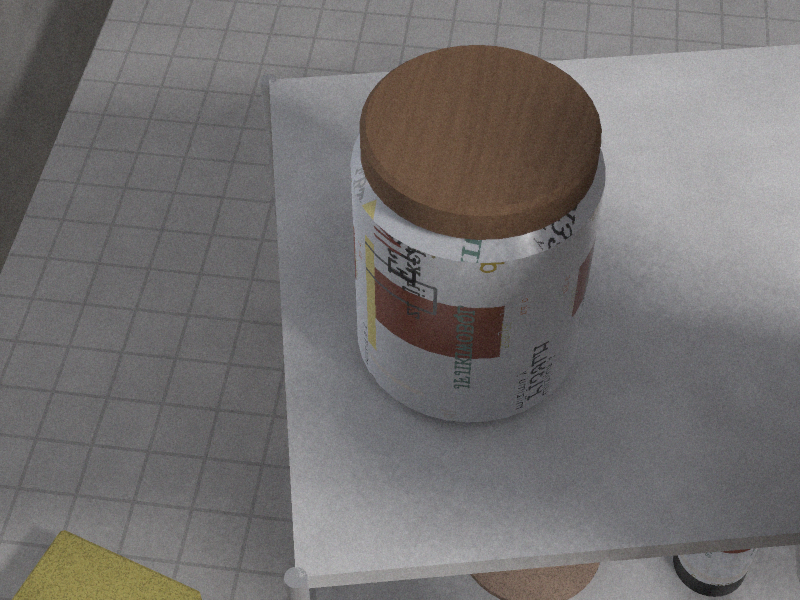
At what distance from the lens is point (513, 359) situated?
0.463 metres

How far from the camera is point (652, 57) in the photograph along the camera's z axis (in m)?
0.623

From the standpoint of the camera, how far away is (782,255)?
0.548 m

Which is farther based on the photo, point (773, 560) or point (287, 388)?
point (773, 560)

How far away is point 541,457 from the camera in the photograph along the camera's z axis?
19.20 inches

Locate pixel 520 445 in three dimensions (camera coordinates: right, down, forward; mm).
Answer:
(44, 54, 491)

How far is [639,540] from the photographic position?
0.467m

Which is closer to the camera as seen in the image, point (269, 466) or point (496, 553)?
point (496, 553)

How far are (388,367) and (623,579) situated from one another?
375 mm

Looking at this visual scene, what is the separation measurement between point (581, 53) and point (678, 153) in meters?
0.544

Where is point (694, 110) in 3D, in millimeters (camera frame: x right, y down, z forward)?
(133, -85, 601)

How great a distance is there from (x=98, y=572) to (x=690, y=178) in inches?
16.38

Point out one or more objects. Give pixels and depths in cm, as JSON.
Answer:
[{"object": "jar", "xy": [474, 229], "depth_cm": 41.1}]

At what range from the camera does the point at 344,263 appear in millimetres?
545

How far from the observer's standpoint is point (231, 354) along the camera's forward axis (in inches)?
36.09

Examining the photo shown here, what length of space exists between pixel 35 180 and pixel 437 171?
1022mm

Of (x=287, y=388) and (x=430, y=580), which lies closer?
(x=287, y=388)

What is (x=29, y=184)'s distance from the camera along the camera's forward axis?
1343mm
